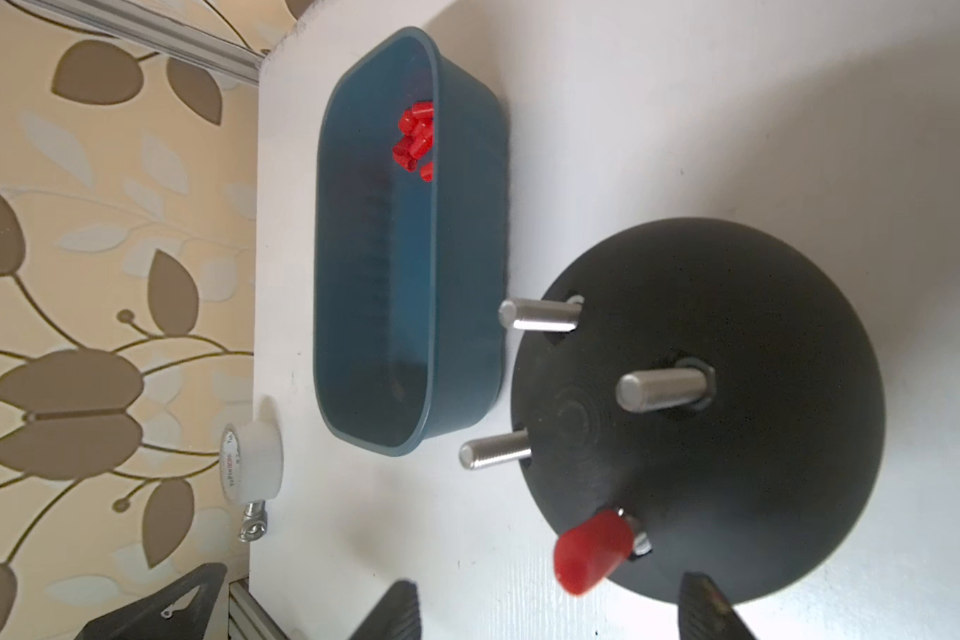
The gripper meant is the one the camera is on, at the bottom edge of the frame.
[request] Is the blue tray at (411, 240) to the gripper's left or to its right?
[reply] Left.
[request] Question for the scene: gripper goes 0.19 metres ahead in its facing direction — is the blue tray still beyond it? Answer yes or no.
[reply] Yes.
